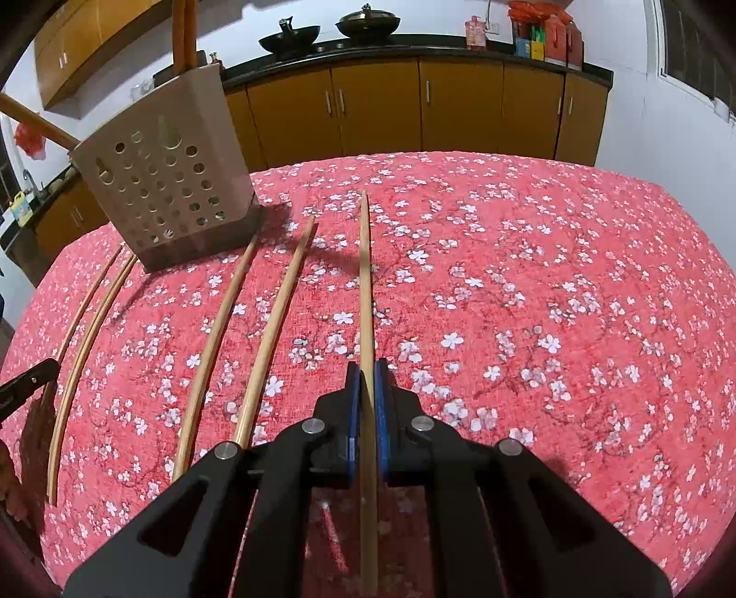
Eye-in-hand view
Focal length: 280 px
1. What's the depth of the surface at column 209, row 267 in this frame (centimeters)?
~20 centimeters.
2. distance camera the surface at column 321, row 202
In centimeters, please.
~24 centimeters.
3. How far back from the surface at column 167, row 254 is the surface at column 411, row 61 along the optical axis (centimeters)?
~69 centimeters.
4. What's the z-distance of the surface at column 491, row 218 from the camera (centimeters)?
~20 centimeters.
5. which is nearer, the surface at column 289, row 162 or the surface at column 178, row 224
The surface at column 178, row 224.
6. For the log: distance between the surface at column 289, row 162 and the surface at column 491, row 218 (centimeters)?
~128 centimeters.
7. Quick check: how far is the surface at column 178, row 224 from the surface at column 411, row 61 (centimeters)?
~123 centimeters.
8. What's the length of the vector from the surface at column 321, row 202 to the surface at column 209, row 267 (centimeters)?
~11 centimeters.
